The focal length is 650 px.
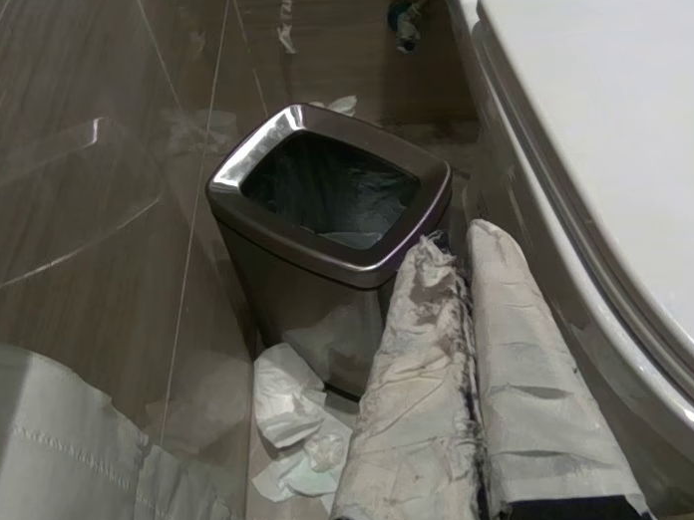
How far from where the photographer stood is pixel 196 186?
0.654 meters

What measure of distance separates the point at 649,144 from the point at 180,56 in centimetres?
43.4

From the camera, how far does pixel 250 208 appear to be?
24.50 inches

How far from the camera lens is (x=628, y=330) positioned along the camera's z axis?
37.8cm

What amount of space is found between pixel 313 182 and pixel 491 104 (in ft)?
0.865

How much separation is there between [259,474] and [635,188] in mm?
508

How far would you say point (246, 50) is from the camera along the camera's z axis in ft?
3.188

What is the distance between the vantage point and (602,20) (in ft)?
1.643

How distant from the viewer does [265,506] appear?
696mm

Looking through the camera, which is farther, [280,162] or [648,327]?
[280,162]

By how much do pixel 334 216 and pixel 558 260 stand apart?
14.48 inches

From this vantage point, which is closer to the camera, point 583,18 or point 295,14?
point 583,18

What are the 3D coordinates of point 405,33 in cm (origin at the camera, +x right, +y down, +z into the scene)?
(8.5, -31.7, 91.4)

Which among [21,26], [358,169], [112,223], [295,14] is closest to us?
[21,26]

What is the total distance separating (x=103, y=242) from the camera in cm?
42.1

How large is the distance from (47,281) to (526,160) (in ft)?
1.060

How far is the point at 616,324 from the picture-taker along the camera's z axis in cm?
38.3

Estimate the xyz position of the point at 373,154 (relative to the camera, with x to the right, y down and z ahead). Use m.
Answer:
(0.030, -0.108, 0.674)

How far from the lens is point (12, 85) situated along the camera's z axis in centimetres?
33.5

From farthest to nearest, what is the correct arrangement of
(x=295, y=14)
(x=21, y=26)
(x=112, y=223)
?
(x=295, y=14)
(x=112, y=223)
(x=21, y=26)

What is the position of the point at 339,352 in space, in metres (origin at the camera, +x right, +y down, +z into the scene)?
(-0.006, 0.100, 0.699)

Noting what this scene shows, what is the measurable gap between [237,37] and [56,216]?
0.623 meters

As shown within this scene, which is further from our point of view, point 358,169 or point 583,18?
point 358,169
